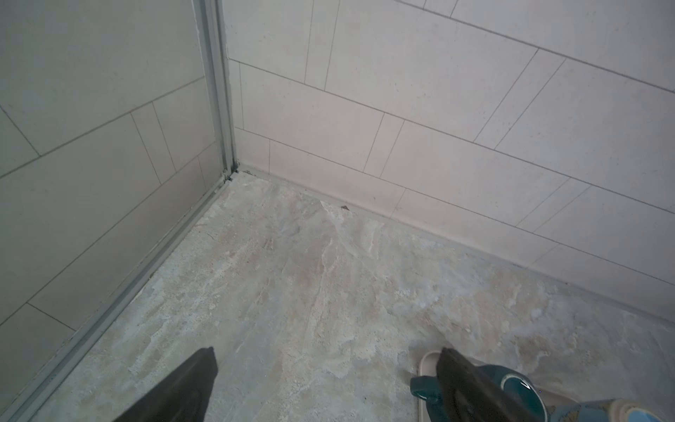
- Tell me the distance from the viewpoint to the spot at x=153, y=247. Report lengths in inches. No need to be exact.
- About 17 inches.
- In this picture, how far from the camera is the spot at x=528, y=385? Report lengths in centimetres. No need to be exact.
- About 25 centimetres.
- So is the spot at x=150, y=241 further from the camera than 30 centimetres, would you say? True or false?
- True.
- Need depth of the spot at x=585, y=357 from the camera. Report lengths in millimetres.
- About 417 millimetres.
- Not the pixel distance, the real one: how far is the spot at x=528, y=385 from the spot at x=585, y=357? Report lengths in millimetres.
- About 304 millimetres.
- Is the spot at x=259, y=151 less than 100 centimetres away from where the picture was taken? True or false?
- True.
